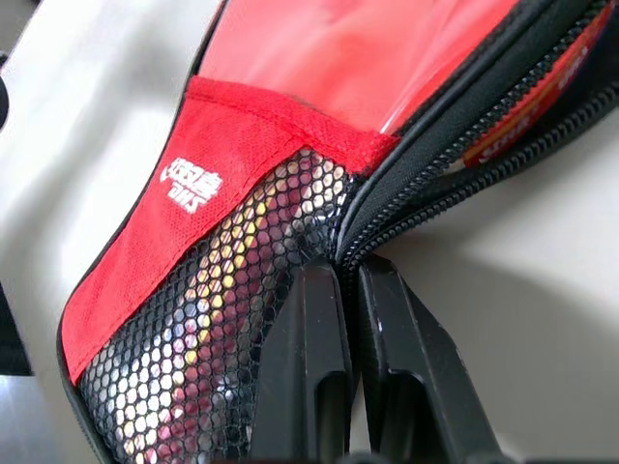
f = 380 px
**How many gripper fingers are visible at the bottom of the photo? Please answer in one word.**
Two

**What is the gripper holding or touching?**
A bag's black zippered edge

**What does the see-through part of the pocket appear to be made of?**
Black mesh netting

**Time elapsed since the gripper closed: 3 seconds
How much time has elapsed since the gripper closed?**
The elapsed time since the gripper closed is 3 seconds.

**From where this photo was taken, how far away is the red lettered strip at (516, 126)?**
81 millimetres

